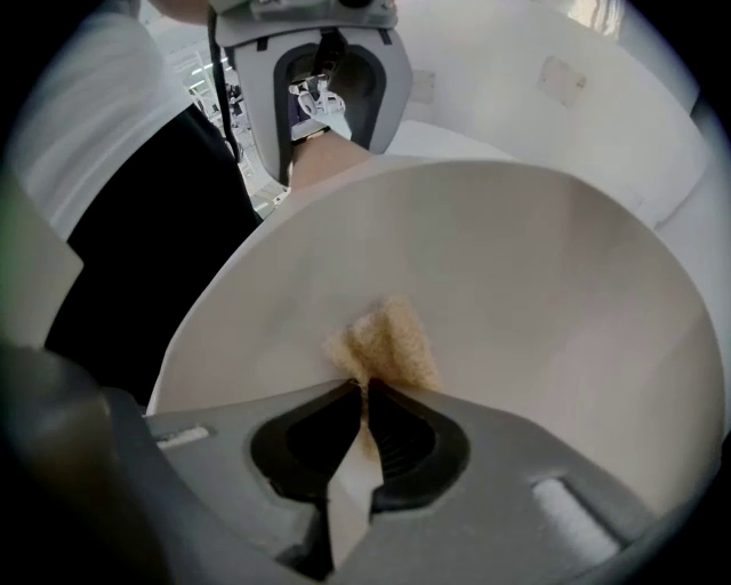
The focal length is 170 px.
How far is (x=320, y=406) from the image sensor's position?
0.228 feet

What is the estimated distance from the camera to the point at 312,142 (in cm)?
9.5

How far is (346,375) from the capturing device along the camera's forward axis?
0.359 feet

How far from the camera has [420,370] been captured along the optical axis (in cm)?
10.8

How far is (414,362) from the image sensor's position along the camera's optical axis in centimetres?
10.9

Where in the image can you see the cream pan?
(549,286)

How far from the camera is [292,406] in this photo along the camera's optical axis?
64 mm

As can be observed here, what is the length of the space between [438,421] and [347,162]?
13.9 centimetres

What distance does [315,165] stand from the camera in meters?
0.092

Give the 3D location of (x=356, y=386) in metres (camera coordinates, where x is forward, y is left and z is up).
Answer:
(0.103, 0.006, -0.061)

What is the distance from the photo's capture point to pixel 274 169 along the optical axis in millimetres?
93

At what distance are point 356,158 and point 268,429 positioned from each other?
14.2cm

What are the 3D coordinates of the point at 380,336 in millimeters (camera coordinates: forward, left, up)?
(114, -10, -30)
